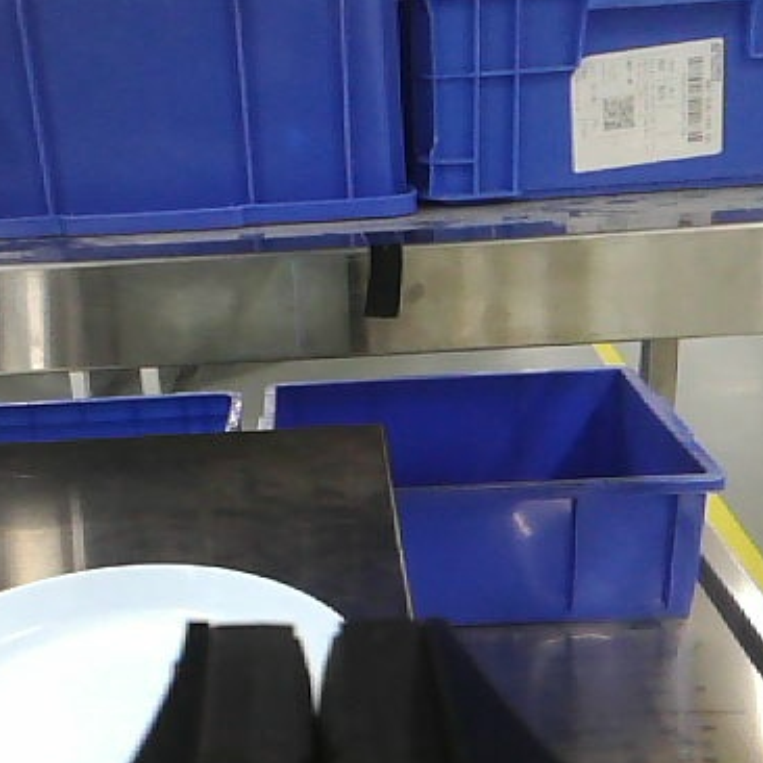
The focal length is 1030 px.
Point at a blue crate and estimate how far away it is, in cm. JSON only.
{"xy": [549, 488], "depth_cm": 106.8}
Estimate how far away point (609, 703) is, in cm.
102.3
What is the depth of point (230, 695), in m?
0.100
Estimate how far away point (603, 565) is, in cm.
110.7
